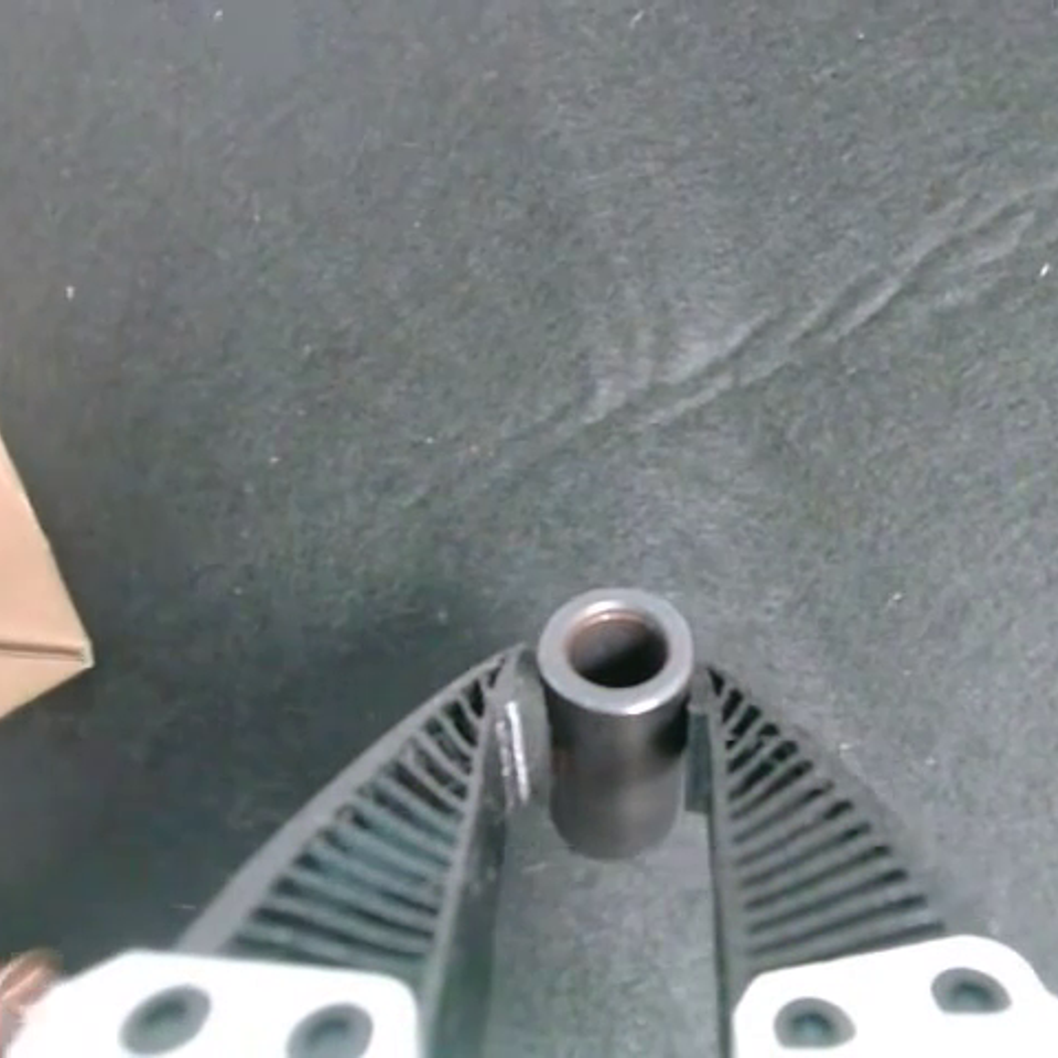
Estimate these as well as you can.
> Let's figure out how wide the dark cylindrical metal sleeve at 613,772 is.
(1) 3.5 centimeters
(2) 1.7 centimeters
2
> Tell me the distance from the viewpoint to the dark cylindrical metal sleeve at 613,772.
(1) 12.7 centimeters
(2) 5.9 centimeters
1
